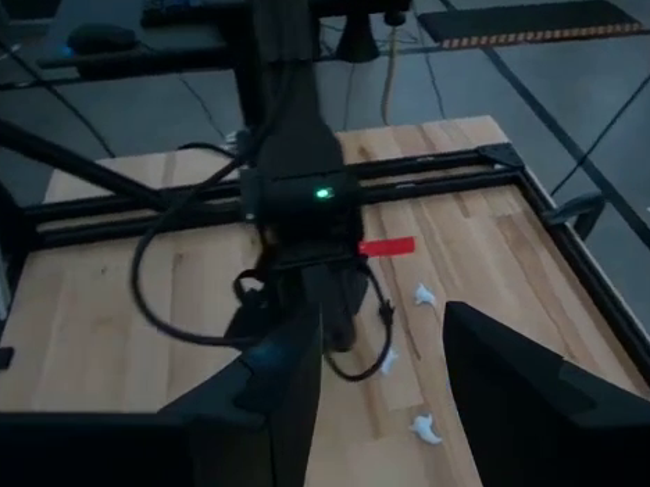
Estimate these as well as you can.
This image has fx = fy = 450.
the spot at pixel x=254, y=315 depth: 446 mm
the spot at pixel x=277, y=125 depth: 315 mm
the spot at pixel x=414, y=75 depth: 2599 mm
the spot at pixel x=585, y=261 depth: 594 mm
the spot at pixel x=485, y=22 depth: 2992 mm
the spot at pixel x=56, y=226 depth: 647 mm
